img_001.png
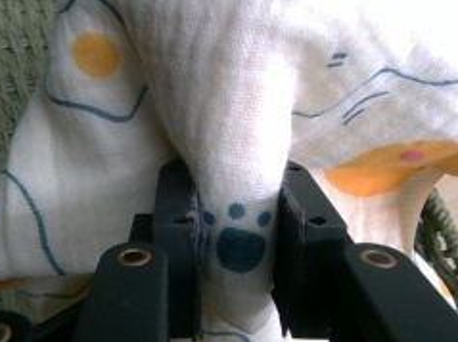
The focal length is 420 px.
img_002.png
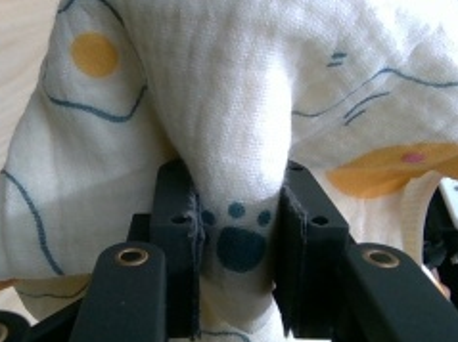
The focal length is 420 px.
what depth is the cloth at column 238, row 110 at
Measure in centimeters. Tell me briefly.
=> 8.3 centimeters or so.
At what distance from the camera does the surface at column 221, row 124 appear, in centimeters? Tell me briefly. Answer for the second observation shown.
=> About 8.4 centimeters from the camera.
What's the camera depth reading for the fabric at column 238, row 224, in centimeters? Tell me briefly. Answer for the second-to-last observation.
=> Approximately 8.8 centimeters.
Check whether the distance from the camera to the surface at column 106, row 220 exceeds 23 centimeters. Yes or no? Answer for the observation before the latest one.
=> No
